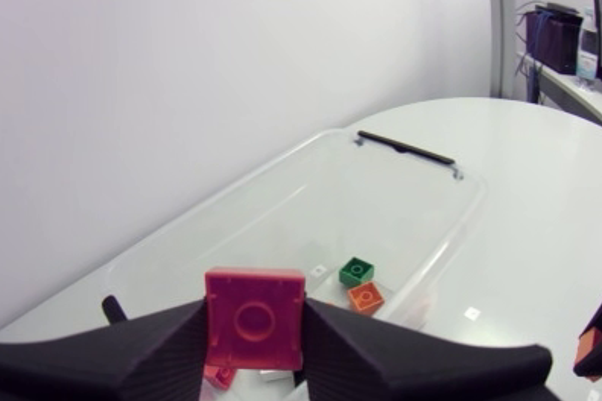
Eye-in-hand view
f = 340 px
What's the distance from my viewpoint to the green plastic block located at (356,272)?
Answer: around 389 mm
